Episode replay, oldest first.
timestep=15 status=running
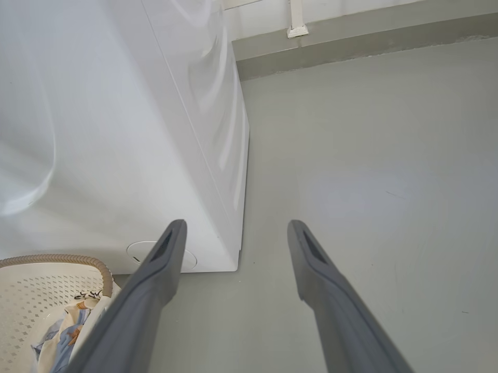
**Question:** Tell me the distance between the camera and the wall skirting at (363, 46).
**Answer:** From the lens, the wall skirting at (363, 46) is about 80.7 centimeters away.

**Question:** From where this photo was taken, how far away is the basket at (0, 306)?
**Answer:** Relative to the camera, the basket at (0, 306) sits at a depth of 38.9 centimeters.

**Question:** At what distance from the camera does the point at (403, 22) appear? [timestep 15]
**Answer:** The point at (403, 22) appears at a camera distance of 78.9 centimeters.

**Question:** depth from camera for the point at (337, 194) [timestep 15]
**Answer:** The distance from the camera to the point at (337, 194) comes out to 49.9 centimeters.

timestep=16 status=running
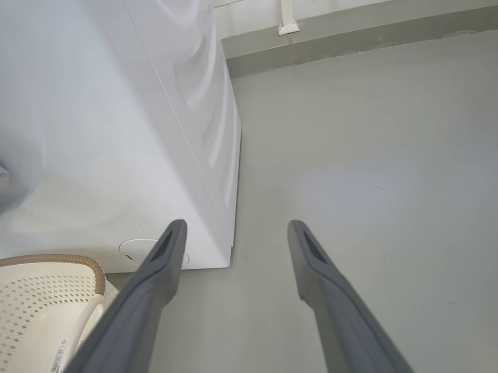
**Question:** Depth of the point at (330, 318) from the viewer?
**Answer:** The point at (330, 318) appears at a camera distance of 7.0 centimeters.

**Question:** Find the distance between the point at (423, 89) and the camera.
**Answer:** The camera sees the point at (423, 89) at a depth of 64.1 centimeters.

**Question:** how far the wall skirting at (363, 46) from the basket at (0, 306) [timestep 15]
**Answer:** In the real scene, the wall skirting at (363, 46) and the basket at (0, 306) are separated by 109.3 centimeters, point to point.

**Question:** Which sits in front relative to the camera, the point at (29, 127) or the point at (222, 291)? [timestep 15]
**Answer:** Comparing the point at (29, 127) and the point at (222, 291), the smaller distance from the camera belongs to the point at (29, 127).

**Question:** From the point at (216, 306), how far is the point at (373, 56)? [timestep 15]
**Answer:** The Euclidean distance from the point at (216, 306) to the point at (373, 56) measures 85.7 centimeters.

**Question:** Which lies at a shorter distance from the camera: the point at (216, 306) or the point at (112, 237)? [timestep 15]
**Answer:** From the camera's viewpoint, the closer of the point at (216, 306) and the point at (112, 237) is the point at (112, 237).

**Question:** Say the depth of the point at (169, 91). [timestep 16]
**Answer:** From the lens, the point at (169, 91) is about 25.2 centimeters away.

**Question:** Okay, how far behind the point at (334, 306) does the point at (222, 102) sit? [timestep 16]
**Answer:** Subtracting the depth of the point at (334, 306) from that of the point at (222, 102) gives 40.1 centimeters.

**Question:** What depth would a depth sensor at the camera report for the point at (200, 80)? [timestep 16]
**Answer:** The camera sees the point at (200, 80) at a depth of 35.3 centimeters.

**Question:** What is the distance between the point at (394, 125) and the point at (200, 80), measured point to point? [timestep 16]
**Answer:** distance from the point at (394, 125) to the point at (200, 80) is roughly 45.1 centimeters

